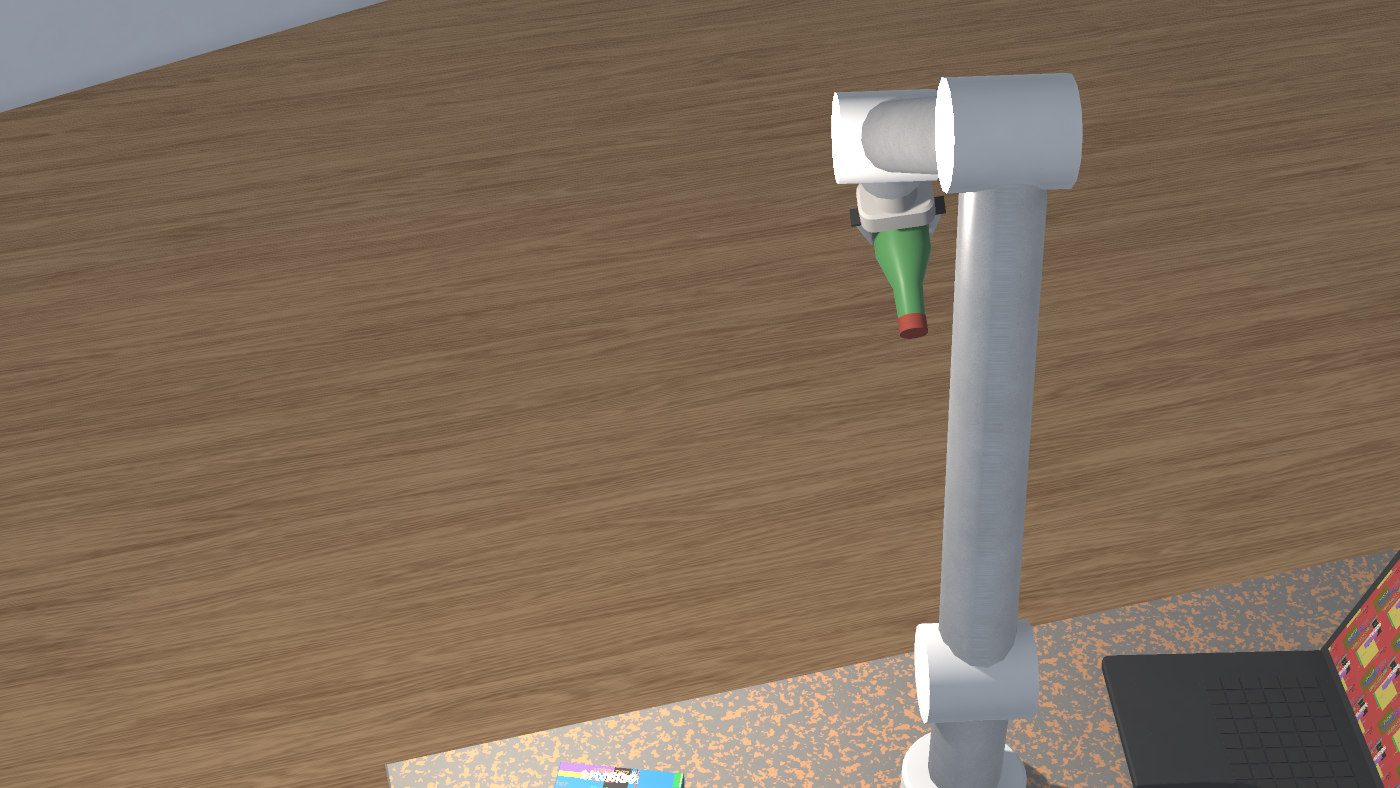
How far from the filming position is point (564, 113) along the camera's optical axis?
174.16 inches

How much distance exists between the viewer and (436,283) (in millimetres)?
3852

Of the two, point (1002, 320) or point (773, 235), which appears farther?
point (773, 235)

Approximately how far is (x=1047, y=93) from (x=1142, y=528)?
1972 millimetres

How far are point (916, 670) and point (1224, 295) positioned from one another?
232.8cm

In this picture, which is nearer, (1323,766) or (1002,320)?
(1002,320)

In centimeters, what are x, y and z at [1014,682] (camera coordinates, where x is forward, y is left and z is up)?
(159.2, -27.1, -24.9)

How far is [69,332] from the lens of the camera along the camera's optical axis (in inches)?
146.84

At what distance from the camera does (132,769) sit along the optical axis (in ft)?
9.220

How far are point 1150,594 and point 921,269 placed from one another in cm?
132.5

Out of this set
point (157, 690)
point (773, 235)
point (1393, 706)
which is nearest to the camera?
point (1393, 706)

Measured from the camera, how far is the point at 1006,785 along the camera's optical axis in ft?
5.576

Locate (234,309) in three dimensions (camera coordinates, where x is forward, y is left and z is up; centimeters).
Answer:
(378.6, 95.4, 17.3)

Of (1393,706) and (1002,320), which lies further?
(1393,706)

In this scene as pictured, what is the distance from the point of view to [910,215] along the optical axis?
1.888 meters

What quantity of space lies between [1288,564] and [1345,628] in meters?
1.352

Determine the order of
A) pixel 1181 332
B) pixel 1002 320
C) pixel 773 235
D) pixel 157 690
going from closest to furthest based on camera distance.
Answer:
pixel 1002 320, pixel 157 690, pixel 1181 332, pixel 773 235

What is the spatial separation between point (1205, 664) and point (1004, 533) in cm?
43.5

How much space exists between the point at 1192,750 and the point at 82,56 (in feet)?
11.774

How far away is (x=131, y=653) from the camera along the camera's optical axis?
3.006 meters

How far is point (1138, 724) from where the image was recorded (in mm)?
1787

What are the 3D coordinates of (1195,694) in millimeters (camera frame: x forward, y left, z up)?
(1817, -488, -296)

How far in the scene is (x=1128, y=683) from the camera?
6.004 ft
